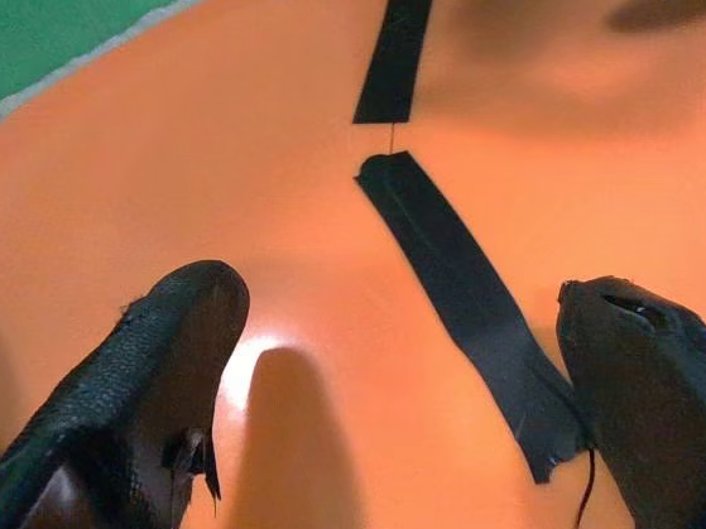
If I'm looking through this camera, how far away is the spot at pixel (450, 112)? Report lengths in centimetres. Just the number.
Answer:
14.6
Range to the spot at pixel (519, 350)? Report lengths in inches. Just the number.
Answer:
4.2
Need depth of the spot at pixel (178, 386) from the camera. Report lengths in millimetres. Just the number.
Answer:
71
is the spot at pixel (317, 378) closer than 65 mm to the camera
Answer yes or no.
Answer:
No
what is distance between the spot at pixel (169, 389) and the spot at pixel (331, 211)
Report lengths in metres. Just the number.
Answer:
0.077
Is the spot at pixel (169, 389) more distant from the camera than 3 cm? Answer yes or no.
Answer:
Yes
